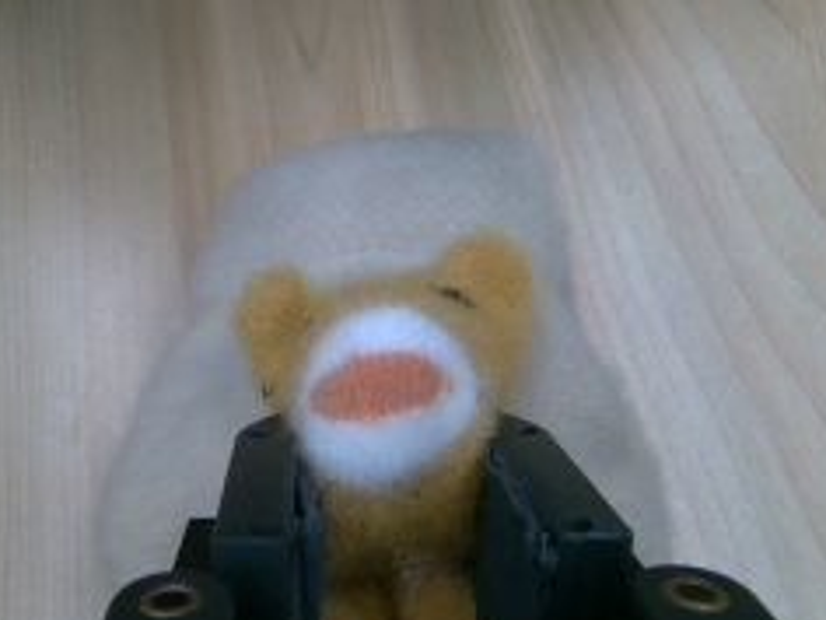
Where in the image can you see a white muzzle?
[386, 376]
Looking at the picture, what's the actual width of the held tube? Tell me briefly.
I can't spot any held tube.
